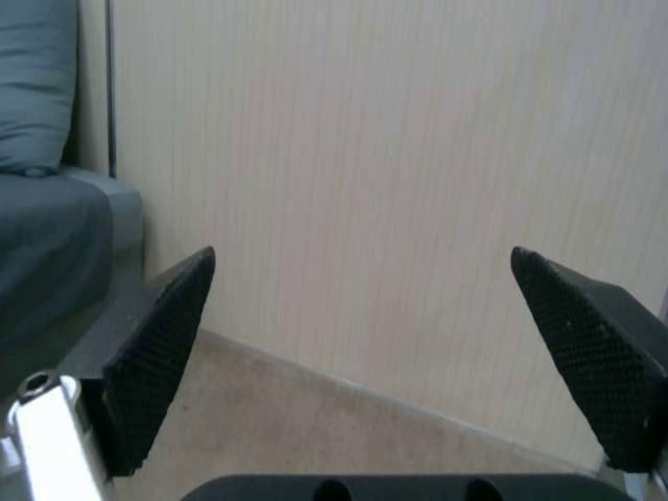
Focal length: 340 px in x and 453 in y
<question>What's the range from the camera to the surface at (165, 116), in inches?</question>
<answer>33.3 inches.</answer>
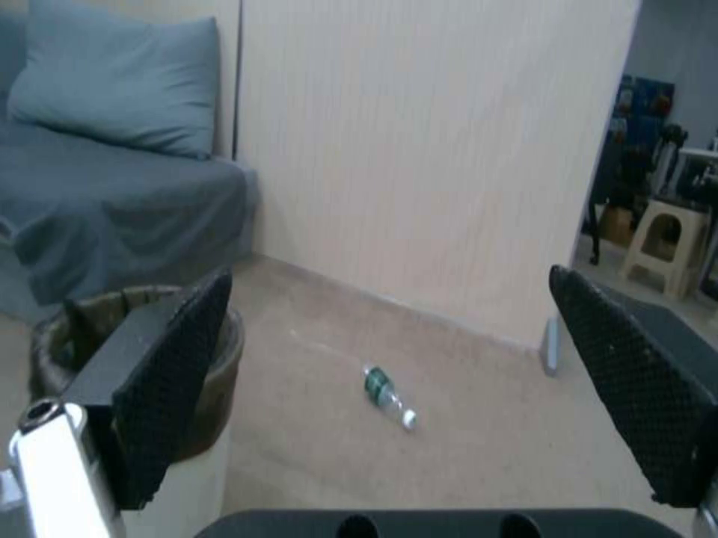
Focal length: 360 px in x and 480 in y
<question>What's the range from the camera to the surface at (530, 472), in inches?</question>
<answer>31.6 inches.</answer>
